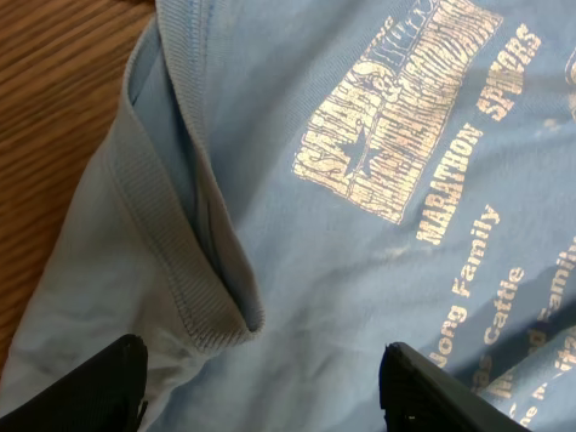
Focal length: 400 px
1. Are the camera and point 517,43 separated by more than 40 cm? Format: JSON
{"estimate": false}
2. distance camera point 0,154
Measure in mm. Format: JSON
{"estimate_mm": 135}
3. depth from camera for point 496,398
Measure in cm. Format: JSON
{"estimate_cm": 17.4}
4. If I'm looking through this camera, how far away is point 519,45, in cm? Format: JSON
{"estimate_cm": 15.8}
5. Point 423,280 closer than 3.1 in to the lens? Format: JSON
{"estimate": false}
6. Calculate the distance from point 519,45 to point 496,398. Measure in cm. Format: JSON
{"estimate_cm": 14.6}
